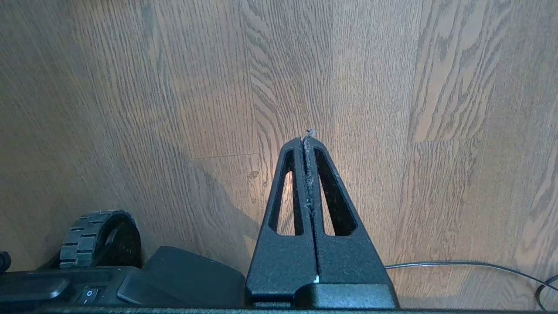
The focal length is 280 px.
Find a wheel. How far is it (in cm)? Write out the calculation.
Pixel: (101, 240)
Edges: (64, 239), (139, 238)
Apparent span = sqrt((139 - 64)**2 + (239 - 238)**2) = 75 px
Real span ~ 12.3 cm
Distance = focal length * real span / apparent span = 280 * 12.3 / 75 = 45.9 cm
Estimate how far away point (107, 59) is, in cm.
42.3
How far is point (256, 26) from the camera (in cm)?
40.1
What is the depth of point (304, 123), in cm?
45.8
